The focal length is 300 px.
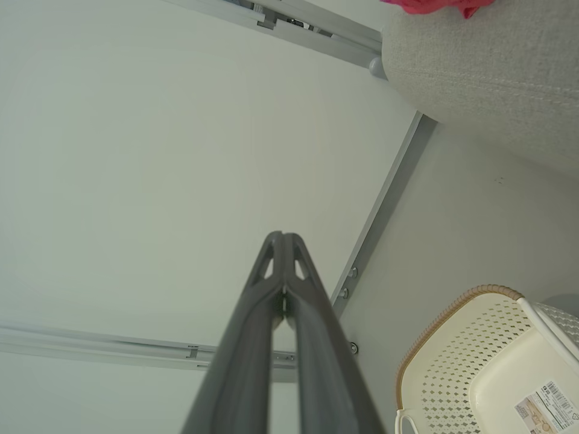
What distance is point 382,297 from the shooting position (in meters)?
0.85

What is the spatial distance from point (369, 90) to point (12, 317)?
1237 millimetres

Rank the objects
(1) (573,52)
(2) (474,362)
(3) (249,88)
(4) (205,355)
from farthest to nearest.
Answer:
(4) (205,355), (3) (249,88), (2) (474,362), (1) (573,52)

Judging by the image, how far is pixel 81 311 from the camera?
88.5 cm

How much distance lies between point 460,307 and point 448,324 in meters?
0.04

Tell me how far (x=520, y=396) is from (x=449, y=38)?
51.4 centimetres

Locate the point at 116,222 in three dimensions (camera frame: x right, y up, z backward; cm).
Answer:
(-46.5, -1.6, -76.5)

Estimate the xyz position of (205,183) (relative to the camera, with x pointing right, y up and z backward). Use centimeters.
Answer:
(-21.6, 8.5, -74.9)

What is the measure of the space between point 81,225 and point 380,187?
0.81 meters

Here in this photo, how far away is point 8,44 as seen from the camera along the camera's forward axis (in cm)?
55.0

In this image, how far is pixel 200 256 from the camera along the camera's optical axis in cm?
84.8

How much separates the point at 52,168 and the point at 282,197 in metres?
0.57

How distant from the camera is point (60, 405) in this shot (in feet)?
2.24

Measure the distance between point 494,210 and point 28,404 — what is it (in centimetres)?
114.1

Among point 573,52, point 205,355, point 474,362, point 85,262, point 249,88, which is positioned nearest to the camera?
point 573,52

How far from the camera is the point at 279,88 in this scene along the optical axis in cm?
66.8

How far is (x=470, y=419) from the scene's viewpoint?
492 millimetres

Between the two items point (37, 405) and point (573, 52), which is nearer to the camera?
point (573, 52)

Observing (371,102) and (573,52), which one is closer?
(573,52)

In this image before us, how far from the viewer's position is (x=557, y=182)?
1.553ft

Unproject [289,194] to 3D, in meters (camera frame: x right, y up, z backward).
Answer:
(-0.001, 0.059, -0.791)

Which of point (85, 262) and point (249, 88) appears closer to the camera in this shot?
point (249, 88)

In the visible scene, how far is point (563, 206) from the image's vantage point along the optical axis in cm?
46.0
